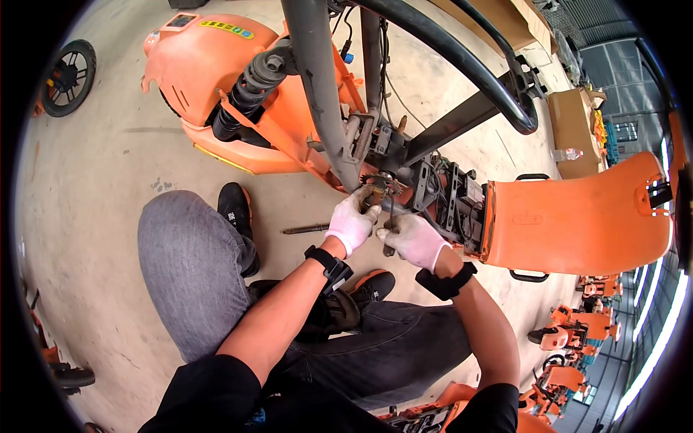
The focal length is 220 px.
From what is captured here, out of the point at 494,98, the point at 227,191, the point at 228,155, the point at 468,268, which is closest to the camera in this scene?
the point at 494,98

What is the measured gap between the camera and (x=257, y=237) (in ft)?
1.91

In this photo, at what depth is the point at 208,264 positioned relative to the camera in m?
0.18

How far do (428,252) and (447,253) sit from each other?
0.03 metres

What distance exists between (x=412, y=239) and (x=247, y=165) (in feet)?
0.98

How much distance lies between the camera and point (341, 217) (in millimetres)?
363

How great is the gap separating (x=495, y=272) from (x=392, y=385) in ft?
2.93

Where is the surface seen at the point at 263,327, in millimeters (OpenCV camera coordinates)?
(-118, 138, 247)

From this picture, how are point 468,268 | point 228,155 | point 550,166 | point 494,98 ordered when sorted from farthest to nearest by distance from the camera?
point 550,166
point 228,155
point 468,268
point 494,98

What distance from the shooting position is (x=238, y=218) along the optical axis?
19.64 inches

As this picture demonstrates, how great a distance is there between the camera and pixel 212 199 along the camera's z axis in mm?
518

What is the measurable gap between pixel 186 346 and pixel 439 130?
0.49 m

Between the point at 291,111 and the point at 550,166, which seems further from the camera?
the point at 550,166

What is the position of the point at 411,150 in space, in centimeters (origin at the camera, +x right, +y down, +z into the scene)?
(10.8, -13.5, 40.6)

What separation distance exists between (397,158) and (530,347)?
7.052ft

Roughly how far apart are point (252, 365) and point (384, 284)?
0.51 metres

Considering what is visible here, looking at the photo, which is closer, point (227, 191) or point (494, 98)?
point (494, 98)

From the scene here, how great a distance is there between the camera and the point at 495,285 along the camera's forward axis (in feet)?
3.09

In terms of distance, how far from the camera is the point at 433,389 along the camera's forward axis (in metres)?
0.88

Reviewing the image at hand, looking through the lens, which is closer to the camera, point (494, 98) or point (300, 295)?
point (494, 98)

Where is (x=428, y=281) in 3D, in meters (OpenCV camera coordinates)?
(0.119, 0.100, 0.341)

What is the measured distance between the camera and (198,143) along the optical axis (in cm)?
32.0

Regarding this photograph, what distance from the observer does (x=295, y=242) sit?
0.61m
